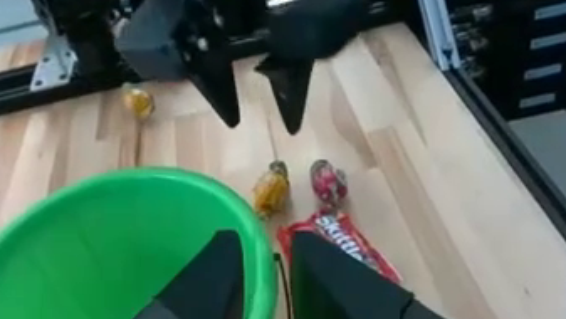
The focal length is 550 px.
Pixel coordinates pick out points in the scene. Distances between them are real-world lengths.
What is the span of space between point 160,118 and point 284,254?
0.761 feet

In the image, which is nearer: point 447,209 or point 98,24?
point 447,209

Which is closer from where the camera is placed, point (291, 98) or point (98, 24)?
point (291, 98)

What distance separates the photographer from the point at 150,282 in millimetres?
351

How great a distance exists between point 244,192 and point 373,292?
39.8cm

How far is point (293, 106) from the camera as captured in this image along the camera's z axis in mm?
385

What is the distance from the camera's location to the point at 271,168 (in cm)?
45.8

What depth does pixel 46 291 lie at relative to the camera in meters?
0.31

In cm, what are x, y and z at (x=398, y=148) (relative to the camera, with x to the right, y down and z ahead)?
(9.9, -1.0, 48.8)

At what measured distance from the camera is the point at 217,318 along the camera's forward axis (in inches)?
2.70

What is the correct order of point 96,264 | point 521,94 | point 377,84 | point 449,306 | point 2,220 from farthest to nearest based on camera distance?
1. point 521,94
2. point 377,84
3. point 2,220
4. point 449,306
5. point 96,264

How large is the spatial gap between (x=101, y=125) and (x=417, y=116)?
12.77 inches

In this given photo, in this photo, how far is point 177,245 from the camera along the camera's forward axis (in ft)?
1.10

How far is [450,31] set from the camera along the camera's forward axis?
566 millimetres

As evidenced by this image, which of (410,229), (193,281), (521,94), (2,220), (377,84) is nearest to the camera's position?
(193,281)

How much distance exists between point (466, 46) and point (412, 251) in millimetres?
367

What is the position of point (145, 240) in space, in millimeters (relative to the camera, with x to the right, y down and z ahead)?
(-87, 52, 337)

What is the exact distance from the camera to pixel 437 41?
22.33 inches

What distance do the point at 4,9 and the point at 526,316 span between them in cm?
329.9

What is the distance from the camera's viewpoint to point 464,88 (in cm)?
53.8

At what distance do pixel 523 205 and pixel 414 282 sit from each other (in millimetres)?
108

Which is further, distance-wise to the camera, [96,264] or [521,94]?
[521,94]

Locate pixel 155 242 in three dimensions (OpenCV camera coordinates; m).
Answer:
(-0.081, 0.053, 0.337)
